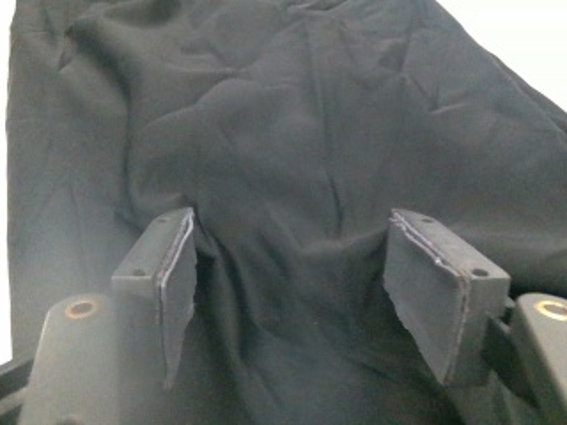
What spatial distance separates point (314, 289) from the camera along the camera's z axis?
115mm

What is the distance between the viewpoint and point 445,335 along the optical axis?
78mm

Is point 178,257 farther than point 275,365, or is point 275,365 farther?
point 275,365

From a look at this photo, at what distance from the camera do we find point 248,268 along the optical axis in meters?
0.123

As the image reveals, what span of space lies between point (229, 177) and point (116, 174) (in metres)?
0.049

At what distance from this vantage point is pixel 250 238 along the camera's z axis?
128 millimetres

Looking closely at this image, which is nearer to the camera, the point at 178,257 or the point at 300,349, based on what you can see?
the point at 178,257

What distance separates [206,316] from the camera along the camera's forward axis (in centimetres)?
11.4

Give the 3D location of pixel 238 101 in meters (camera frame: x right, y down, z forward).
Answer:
(-0.019, -0.047, 0.162)

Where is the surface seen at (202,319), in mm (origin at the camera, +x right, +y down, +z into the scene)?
(-24, 32, 114)

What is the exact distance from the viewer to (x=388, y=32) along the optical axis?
18.3 centimetres

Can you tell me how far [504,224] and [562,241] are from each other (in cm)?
1.6

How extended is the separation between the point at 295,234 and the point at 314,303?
0.026 meters

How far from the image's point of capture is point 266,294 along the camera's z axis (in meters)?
0.118

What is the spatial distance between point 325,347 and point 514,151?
0.329ft

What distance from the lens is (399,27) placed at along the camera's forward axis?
18.5 cm

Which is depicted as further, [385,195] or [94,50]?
[94,50]
